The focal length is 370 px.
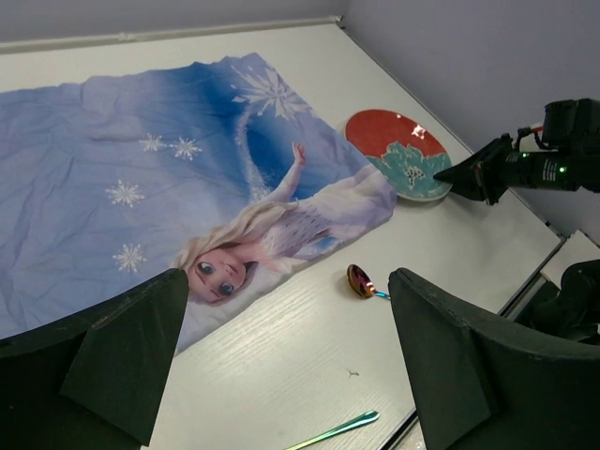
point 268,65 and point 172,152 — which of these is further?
point 268,65

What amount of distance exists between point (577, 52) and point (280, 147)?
53.1 cm

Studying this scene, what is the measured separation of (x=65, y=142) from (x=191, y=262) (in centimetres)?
22.6

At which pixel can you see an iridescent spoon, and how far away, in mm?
(361, 280), 467 mm

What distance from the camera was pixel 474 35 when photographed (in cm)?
72.2

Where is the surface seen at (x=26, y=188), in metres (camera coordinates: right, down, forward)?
(-0.309, -0.046, 0.406)

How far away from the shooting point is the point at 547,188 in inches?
20.15

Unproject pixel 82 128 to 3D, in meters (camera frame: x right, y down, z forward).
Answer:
(-0.287, -0.132, 0.472)

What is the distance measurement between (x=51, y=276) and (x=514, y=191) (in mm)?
810

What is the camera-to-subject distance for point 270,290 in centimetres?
43.5

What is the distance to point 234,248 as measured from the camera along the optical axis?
17.66 inches

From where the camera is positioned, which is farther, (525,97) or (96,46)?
(525,97)

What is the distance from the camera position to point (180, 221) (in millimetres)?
445

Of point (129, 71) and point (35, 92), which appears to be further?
point (129, 71)

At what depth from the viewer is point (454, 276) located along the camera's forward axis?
1.796ft

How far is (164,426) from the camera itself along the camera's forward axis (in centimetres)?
33.1

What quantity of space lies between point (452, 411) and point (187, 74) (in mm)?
632

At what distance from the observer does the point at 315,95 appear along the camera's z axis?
688mm
